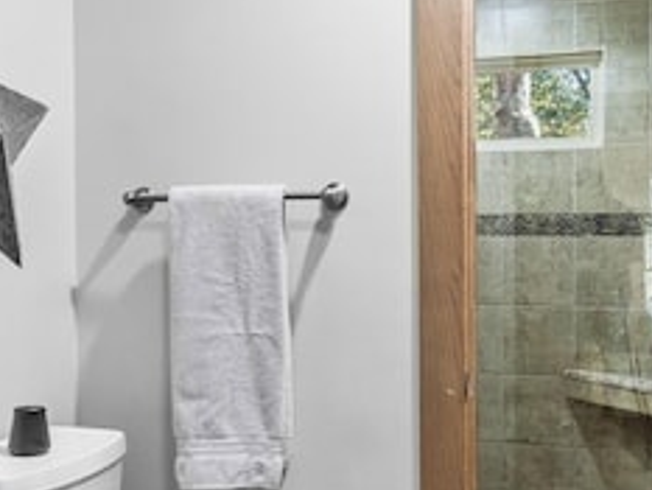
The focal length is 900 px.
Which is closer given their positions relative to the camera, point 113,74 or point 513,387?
point 113,74

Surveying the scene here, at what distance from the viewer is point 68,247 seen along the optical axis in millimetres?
2080

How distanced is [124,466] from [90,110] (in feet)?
2.73

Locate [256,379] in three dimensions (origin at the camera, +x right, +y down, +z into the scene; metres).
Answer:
(-0.15, 0.29, 1.94)

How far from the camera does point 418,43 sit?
6.11 feet

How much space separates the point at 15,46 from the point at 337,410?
3.41ft

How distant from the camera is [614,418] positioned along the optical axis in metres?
3.79

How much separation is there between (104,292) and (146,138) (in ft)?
1.22

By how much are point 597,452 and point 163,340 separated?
94.2 inches

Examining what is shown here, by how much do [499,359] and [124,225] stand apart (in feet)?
7.51

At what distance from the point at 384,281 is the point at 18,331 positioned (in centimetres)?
79

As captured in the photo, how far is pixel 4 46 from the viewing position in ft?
6.10

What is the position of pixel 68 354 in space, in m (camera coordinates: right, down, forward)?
(-0.60, 0.26, 2.07)

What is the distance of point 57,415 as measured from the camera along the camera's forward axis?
203 centimetres

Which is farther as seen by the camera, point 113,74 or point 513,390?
point 513,390

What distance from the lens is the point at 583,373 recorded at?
12.5ft

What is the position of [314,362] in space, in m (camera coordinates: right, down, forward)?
(-0.03, 0.26, 1.95)

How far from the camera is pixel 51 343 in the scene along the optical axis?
6.58ft

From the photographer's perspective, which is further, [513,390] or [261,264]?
[513,390]

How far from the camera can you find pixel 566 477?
12.5 ft

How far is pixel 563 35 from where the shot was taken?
388 cm
